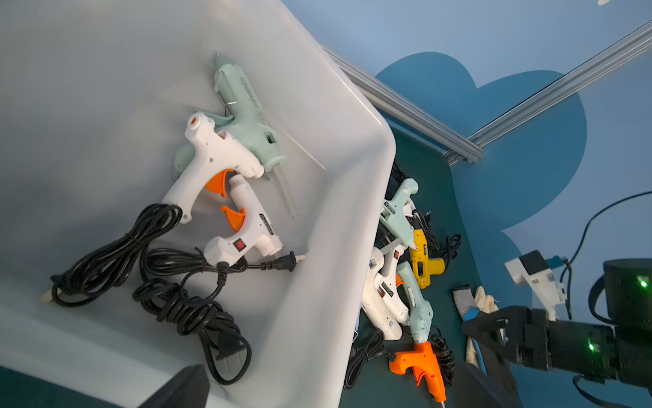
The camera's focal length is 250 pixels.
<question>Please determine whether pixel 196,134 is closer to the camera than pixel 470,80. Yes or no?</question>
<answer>yes</answer>
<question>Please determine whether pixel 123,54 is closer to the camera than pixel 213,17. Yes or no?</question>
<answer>yes</answer>
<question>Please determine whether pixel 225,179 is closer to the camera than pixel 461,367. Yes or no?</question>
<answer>no</answer>
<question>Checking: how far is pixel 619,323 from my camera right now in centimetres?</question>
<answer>25.0</answer>
